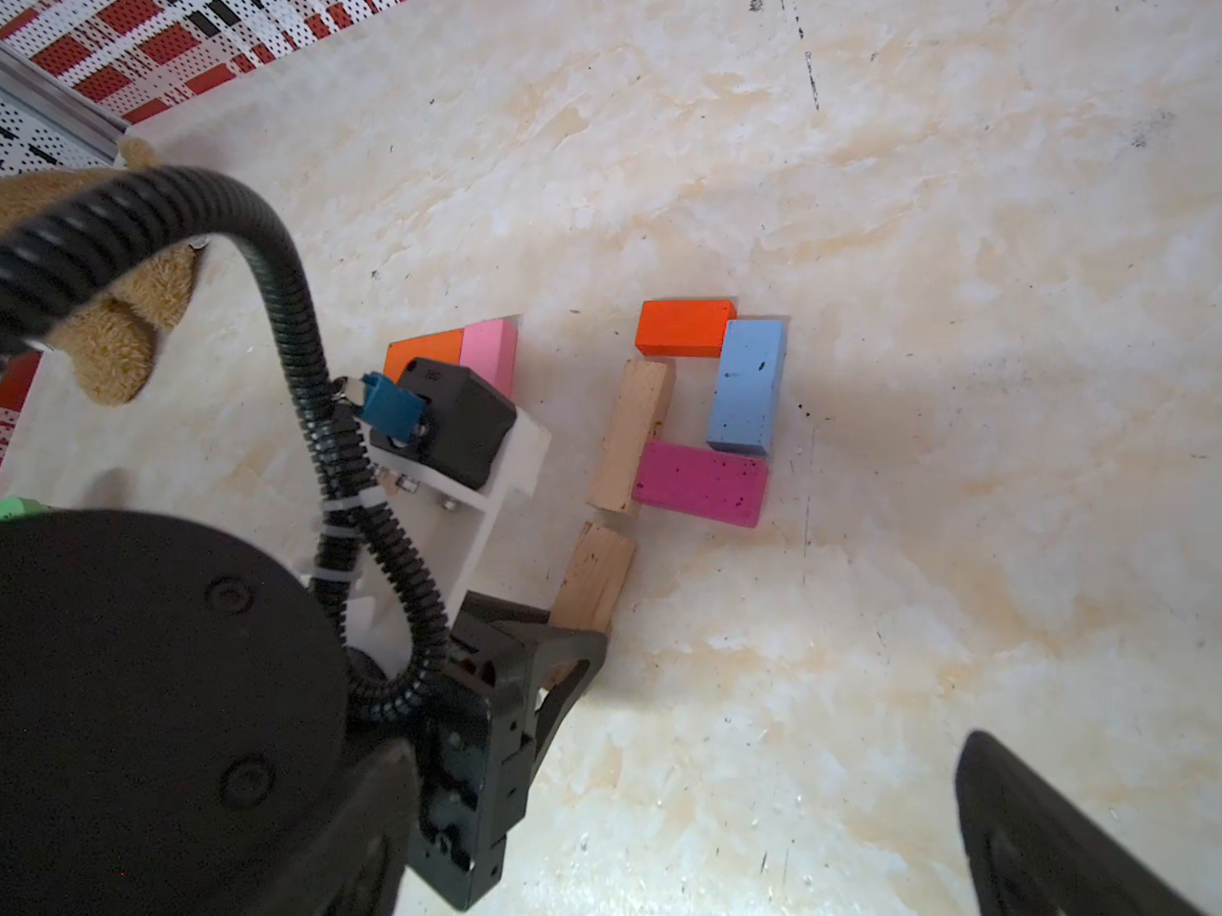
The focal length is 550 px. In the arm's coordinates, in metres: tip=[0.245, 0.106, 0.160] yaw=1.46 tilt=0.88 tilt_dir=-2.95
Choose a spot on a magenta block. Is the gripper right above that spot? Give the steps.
Magenta block: pixel (696, 484)
Spot straight below the gripper: (798, 727)
Offset right in the image ≈ -0.038 m
Offset up in the image ≈ 0.097 m
Image right, in the arm's axes = (cos(yaw), sin(yaw)) = (cos(1.46), sin(1.46)) = (0.111, 0.994)
Image up, in the arm's axes = (-sin(yaw), cos(yaw)) = (-0.994, 0.111)
Move = offset right × image right + offset up × image up = -0.038 × (0.111, 0.994) + 0.097 × (-0.994, 0.111) = (-0.101, -0.027) m
Target = tip + move = (0.245, 0.106) + (-0.101, -0.027) = (0.144, 0.079) m
Length of the move = √((-0.101)² + (-0.027)²) = 0.105 m
Lined up (within 0.02 m)? 0.105 ≥ 0.02, so no
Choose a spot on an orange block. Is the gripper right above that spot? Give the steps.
Orange block: pixel (684, 325)
Spot straight below the gripper: (798, 727)
Offset right in the image ≈ -0.042 m
Offset up in the image ≈ 0.178 m
Image right, in the arm's axes = (cos(yaw), sin(yaw)) = (cos(1.46), sin(1.46)) = (0.111, 0.994)
Image up, in the arm's axes = (-sin(yaw), cos(yaw)) = (-0.994, 0.111)
Move = offset right × image right + offset up × image up = -0.042 × (0.111, 0.994) + 0.178 × (-0.994, 0.111) = (-0.182, -0.022) m
Target = tip + move = (0.245, 0.106) + (-0.182, -0.022) = (0.063, 0.084) m
Length of the move = √((-0.182)² + (-0.022)²) = 0.183 m
Lined up (within 0.02 m)? 0.183 ≥ 0.02, so no
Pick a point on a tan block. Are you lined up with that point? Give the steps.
Tan block: pixel (633, 437)
Spot straight below the gripper: (798, 727)
Offset right in the image ≈ -0.071 m
Offset up in the image ≈ 0.125 m
Image right, in the arm's axes = (cos(yaw), sin(yaw)) = (cos(1.46), sin(1.46)) = (0.111, 0.994)
Image up, in the arm's axes = (-sin(yaw), cos(yaw)) = (-0.994, 0.111)
Move = offset right × image right + offset up × image up = -0.071 × (0.111, 0.994) + 0.125 × (-0.994, 0.111) = (-0.132, -0.057) m
Target = tip + move = (0.245, 0.106) + (-0.132, -0.057) = (0.113, 0.049) m
Length of the move = √((-0.132)² + (-0.057)²) = 0.144 m
Lined up (within 0.02 m)? 0.144 ≥ 0.02, so no
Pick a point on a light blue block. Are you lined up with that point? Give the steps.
Light blue block: pixel (747, 386)
Spot straight below the gripper: (798, 727)
Offset right in the image ≈ -0.011 m
Offset up in the image ≈ 0.141 m
Image right, in the arm's axes = (cos(yaw), sin(yaw)) = (cos(1.46), sin(1.46)) = (0.111, 0.994)
Image up, in the arm's axes = (-sin(yaw), cos(yaw)) = (-0.994, 0.111)
Move = offset right × image right + offset up × image up = -0.011 × (0.111, 0.994) + 0.141 × (-0.994, 0.111) = (-0.141, 0.005) m
Target = tip + move = (0.245, 0.106) + (-0.141, 0.005) = (0.104, 0.111) m
Length of the move = √((-0.141)² + 0.005²) = 0.141 m
Lined up (within 0.02 m)? 0.141 ≥ 0.02, so no
